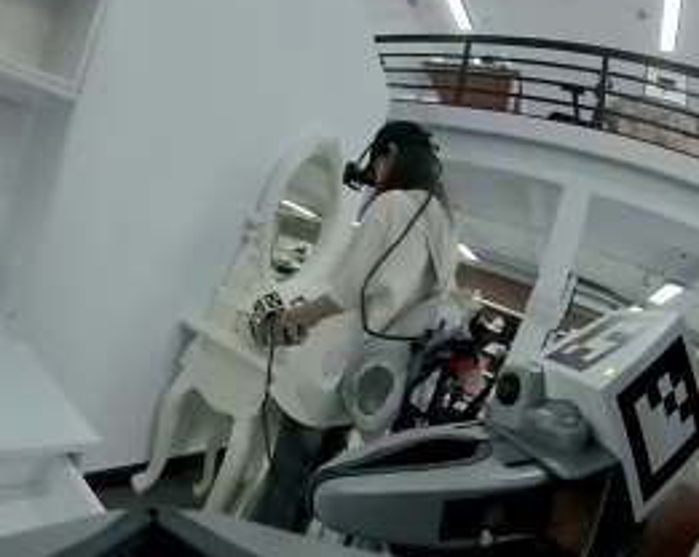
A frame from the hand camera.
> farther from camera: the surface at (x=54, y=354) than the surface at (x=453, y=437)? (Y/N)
Y
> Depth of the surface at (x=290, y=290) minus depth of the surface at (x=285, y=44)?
0.398 metres
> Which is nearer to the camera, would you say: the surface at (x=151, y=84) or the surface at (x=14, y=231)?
The surface at (x=14, y=231)
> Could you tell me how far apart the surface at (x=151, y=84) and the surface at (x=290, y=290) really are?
1.087 metres
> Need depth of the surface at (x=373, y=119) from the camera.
2.204 metres
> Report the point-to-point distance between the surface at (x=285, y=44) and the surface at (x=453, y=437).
1.578 metres
